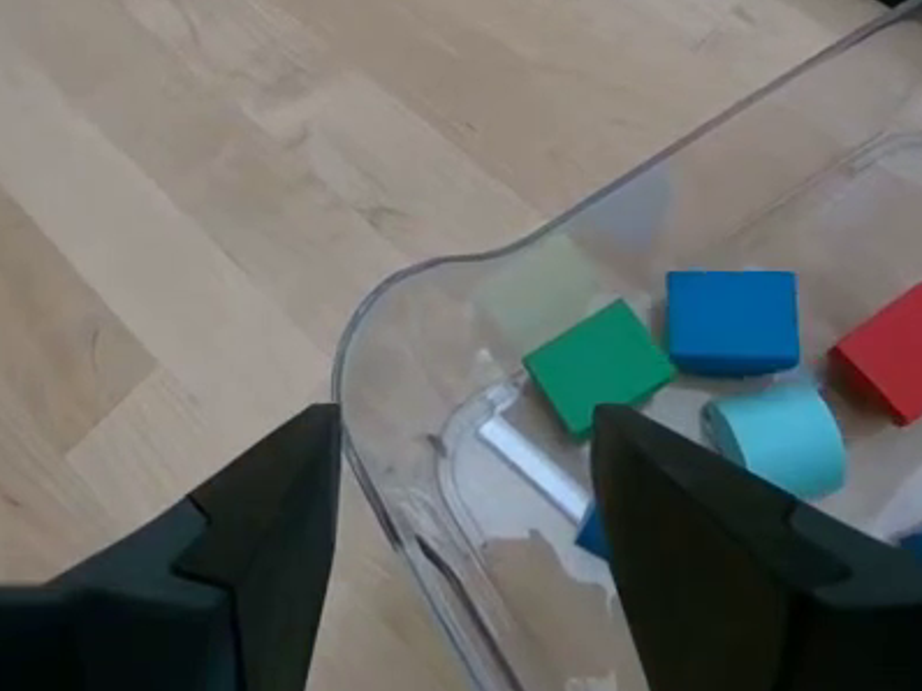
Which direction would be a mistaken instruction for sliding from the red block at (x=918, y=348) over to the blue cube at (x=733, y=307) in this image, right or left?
right

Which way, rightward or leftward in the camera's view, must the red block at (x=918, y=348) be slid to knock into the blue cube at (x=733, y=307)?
leftward

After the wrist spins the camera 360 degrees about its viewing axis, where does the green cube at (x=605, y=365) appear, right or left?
right

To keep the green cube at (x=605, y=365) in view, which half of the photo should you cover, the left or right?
left

